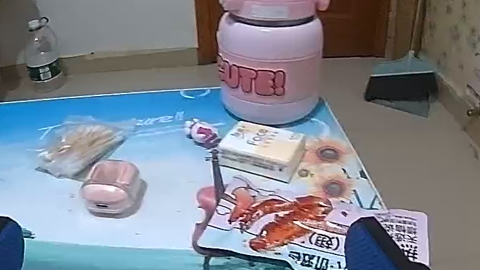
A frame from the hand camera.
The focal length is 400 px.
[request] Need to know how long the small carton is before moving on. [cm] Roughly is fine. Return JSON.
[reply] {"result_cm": 6}
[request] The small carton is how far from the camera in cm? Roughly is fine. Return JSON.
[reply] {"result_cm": 31}
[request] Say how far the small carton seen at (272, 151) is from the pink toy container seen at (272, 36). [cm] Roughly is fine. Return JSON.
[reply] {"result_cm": 10}
